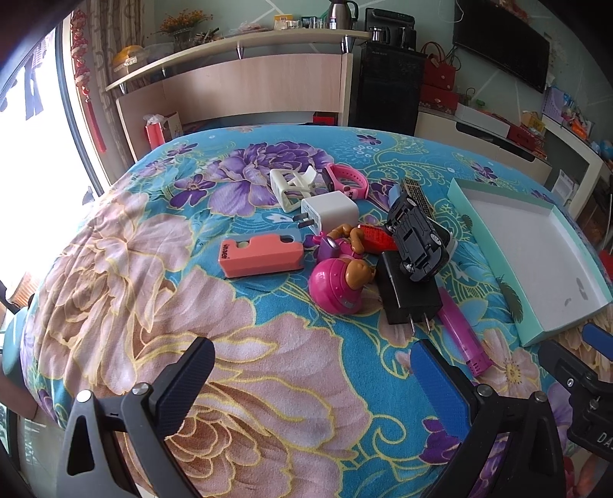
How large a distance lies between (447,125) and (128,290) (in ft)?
5.15

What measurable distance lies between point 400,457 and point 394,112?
55.73 inches

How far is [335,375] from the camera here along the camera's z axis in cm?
14.2

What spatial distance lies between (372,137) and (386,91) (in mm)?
939

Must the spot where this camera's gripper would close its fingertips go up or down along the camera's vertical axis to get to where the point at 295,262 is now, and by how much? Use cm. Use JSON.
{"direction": "up", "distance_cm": 4.1}

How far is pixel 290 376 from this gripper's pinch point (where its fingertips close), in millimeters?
38

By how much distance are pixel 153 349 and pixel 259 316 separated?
0.302ft

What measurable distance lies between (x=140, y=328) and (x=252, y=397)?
0.12 meters

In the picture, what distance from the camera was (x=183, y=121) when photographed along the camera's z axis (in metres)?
1.24

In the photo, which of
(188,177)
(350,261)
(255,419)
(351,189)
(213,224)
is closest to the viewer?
(255,419)

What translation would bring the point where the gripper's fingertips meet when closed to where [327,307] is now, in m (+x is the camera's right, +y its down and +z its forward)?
(0.011, -0.011, 0.022)

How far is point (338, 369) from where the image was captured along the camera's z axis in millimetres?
144

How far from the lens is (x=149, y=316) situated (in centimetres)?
16.4

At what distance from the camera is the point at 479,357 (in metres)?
0.13

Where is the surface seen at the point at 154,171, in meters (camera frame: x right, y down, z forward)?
(-0.278, -0.176, 0.322)

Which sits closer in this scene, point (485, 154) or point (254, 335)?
point (254, 335)

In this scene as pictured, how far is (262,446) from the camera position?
11.2 cm

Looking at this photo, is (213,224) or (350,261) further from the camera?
(213,224)

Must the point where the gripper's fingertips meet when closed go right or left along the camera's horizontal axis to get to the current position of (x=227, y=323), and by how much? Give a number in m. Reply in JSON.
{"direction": "left", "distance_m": 0.062}

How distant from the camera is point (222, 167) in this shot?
1.025ft

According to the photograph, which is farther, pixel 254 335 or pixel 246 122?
pixel 246 122

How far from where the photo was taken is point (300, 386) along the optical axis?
0.450ft

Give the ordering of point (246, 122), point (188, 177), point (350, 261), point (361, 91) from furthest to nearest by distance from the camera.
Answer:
point (246, 122)
point (361, 91)
point (188, 177)
point (350, 261)

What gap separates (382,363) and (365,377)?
0.02 m

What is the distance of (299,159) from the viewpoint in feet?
1.07

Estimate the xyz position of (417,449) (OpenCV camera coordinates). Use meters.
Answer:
(0.068, 0.114, 0.106)

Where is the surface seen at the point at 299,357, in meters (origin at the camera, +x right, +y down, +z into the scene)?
(-0.008, 0.058, 0.148)
